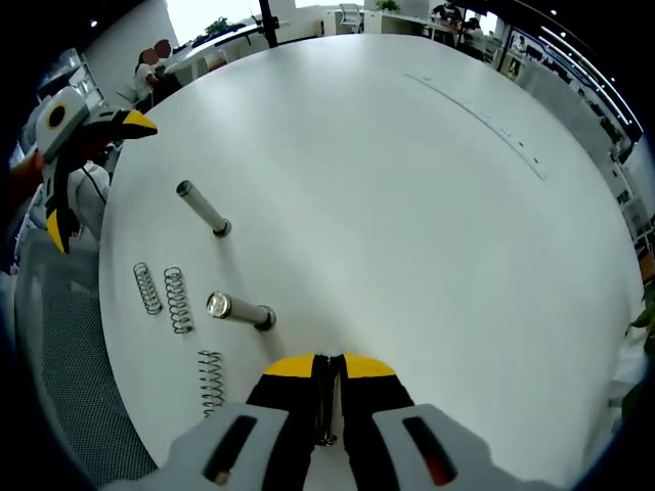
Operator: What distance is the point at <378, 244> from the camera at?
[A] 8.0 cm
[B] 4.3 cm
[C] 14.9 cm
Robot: C
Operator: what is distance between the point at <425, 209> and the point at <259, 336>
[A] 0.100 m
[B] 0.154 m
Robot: B
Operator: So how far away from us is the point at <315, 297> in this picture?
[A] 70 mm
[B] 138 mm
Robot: B
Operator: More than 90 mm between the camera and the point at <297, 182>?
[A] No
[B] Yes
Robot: B
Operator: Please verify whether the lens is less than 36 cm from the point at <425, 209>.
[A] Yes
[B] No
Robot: A
